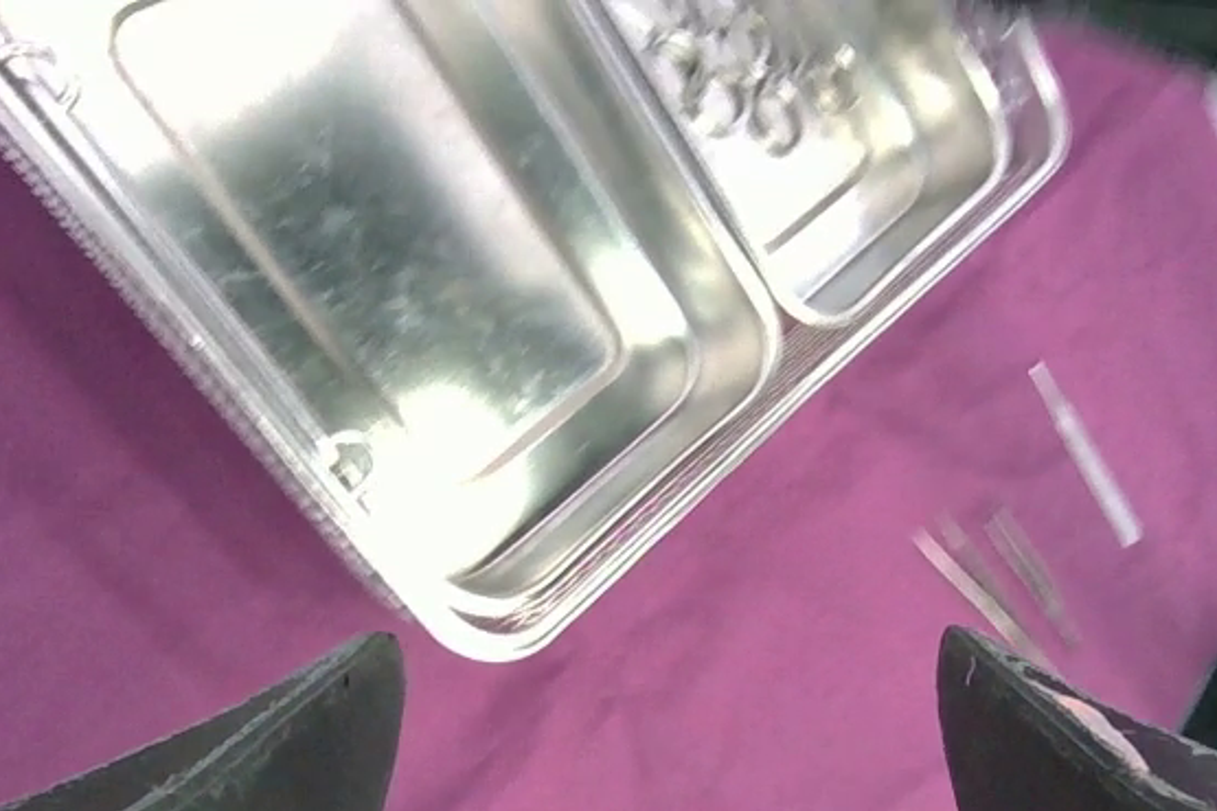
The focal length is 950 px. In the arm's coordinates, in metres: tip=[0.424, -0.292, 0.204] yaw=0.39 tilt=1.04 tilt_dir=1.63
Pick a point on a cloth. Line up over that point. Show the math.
Cloth: pixel (38, 575)
Where the gripper would land: (448, 627)
Gap right in the image ≈ -0.099 m
Gap up in the image ≈ 0.015 m
Image right, in the arm's axes = (cos(yaw), sin(yaw)) = (cos(0.39), sin(0.39)) = (0.925, 0.380)
Image up, in the arm's axes = (-sin(yaw), cos(yaw)) = (-0.380, 0.925)
Move = gap right × image right + gap up × image up = -0.099 × (0.925, 0.380) + 0.015 × (-0.380, 0.925) = (-0.097, -0.024) m
Target = tip + move = (0.424, -0.292) + (-0.097, -0.024) = (0.327, -0.316) m
Length of the move = √((-0.097)² + (-0.024)²) = 0.100 m
Lined up already (within 0.02 m)? 0.100 ≥ 0.02, so no
